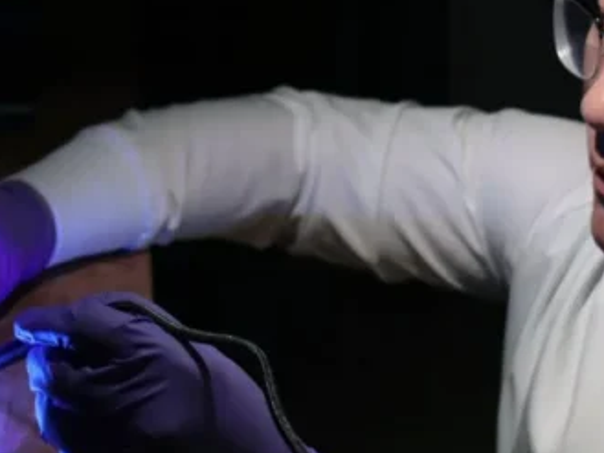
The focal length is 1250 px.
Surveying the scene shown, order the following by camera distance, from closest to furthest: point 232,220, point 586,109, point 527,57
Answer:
point 586,109 → point 232,220 → point 527,57

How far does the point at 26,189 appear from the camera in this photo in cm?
110

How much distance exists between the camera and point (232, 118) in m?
1.21

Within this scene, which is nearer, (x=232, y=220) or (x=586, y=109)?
(x=586, y=109)

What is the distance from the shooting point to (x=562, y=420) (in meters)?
0.95

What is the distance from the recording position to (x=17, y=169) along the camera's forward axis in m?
1.25

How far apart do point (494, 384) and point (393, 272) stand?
54 centimetres

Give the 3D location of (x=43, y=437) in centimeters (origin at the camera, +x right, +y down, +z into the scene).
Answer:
(-17, 14, 82)

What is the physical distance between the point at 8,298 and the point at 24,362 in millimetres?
129

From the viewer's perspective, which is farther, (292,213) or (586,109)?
(292,213)

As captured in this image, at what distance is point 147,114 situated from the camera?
1232mm

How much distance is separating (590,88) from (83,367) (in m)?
0.37

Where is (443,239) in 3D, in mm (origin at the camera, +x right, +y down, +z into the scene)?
(130, 12, 1164)

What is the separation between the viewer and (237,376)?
78 cm

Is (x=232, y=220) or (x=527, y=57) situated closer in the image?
(x=232, y=220)

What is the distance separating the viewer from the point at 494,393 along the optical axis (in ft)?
5.59

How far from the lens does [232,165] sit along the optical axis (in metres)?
1.18

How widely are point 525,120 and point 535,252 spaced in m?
0.15

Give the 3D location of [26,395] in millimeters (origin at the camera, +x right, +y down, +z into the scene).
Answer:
(-196, 120, 879)

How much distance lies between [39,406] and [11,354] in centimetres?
5

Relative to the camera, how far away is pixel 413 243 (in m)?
1.17

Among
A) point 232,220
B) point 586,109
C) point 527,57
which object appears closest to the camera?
point 586,109

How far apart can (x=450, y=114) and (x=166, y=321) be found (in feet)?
1.70
